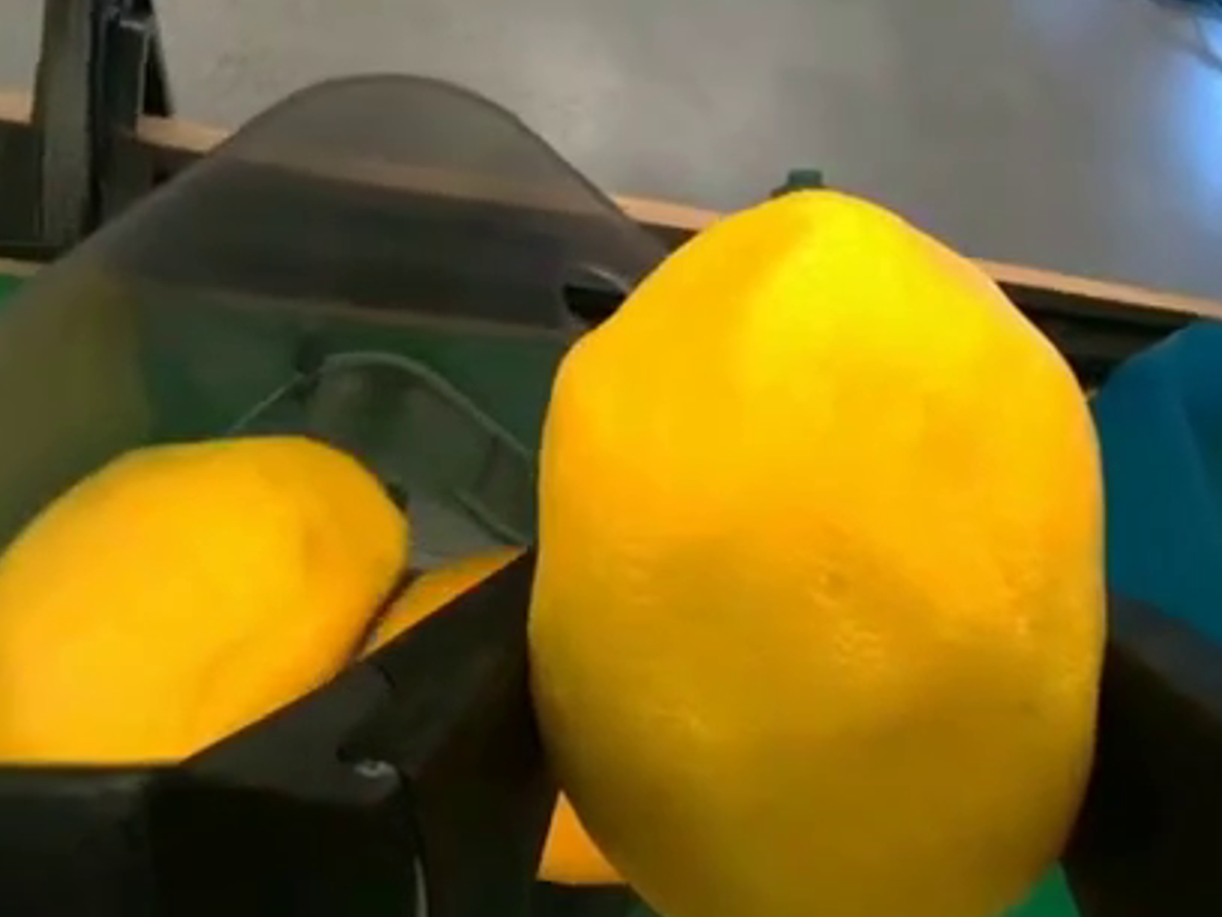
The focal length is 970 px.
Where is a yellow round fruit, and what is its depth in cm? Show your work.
Location: (822, 591)
Edges: (537, 572), (1100, 572)
Apparent size = 1100 - 537 = 563 px
Physical size ≈ 4.5 cm
Distance = focal length * physical size / apparent size = 970 * 4.5 / 563 = 7.8 cm
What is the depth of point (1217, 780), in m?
0.064
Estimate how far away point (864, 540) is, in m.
0.072
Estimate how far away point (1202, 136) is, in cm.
175.7
